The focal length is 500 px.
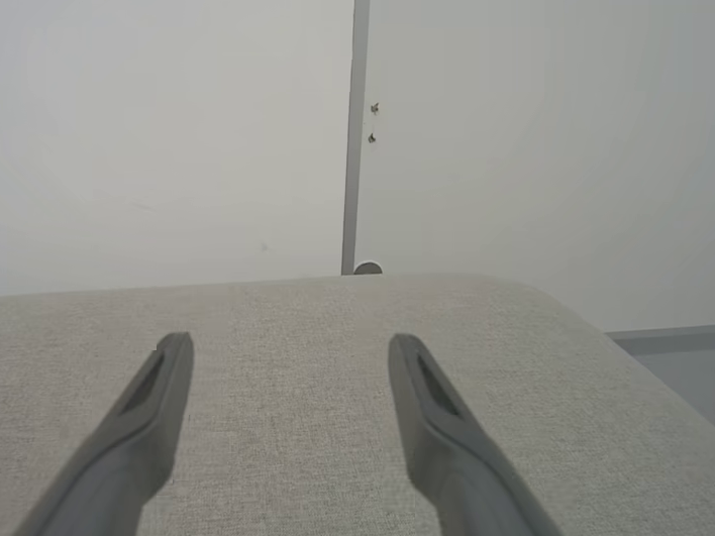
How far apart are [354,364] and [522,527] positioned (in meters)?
0.259

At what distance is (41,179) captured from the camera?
524mm

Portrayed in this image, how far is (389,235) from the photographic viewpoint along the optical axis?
0.742 metres

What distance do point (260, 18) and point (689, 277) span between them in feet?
2.671

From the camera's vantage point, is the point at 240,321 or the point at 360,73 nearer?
the point at 240,321

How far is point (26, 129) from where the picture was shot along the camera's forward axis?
50.2 centimetres

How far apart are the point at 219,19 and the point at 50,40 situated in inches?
6.82

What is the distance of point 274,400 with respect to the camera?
0.924ft

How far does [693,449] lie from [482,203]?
0.501m

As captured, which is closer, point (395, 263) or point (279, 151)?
point (279, 151)

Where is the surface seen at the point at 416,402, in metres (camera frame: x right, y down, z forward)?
(0.010, 0.024, 0.090)

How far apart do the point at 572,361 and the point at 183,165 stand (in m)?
0.443

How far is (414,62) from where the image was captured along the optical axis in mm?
652

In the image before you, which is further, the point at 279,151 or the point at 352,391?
the point at 279,151

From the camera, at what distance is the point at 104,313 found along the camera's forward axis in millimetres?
360

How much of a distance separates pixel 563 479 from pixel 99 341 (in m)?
0.291

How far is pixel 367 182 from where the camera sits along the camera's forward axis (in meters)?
0.700

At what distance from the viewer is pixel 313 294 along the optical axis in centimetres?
42.2

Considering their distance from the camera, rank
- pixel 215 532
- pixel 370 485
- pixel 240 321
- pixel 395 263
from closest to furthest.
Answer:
pixel 215 532, pixel 370 485, pixel 240 321, pixel 395 263

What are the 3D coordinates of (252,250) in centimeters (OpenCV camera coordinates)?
(-13.4, -2.3, 62.8)

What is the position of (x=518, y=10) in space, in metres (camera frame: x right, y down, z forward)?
(0.195, -0.318, 0.663)

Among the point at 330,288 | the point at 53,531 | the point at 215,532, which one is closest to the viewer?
the point at 53,531

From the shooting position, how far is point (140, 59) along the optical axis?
1.673ft
